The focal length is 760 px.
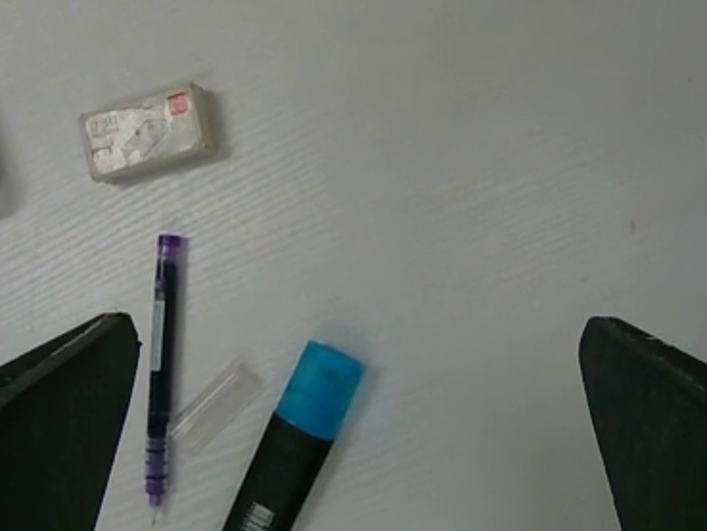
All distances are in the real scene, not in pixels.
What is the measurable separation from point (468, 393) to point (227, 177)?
136 mm

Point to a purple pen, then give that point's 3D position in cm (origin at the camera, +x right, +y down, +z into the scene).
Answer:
[159,367], at (-8.2, 4.3, 32.1)

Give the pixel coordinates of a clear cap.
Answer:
(217, 399)

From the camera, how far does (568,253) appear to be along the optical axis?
30.0 centimetres

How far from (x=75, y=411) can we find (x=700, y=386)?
0.309 feet

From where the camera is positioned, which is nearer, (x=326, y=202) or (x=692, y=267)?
(x=692, y=267)

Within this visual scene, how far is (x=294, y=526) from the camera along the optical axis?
1.030ft

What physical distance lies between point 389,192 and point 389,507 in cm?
12.7

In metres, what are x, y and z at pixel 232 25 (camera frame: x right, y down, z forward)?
(-0.053, -0.106, 0.329)

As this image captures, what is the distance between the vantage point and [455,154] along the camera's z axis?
1.015 feet

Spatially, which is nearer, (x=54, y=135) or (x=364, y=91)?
(x=364, y=91)

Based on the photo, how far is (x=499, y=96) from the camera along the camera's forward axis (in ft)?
1.008

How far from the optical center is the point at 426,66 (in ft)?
1.027

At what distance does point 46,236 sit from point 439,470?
0.200m

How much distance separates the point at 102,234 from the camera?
1.101 feet

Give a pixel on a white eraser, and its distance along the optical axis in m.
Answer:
(146, 133), 0.318 m

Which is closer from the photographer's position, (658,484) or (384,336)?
(658,484)

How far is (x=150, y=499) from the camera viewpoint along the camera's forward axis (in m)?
0.324

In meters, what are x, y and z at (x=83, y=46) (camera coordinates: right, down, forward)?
(-0.124, -0.101, 0.342)

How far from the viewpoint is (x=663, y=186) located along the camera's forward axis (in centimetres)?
29.4

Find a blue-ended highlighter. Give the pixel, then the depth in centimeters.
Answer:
(280, 470), 30.2 centimeters
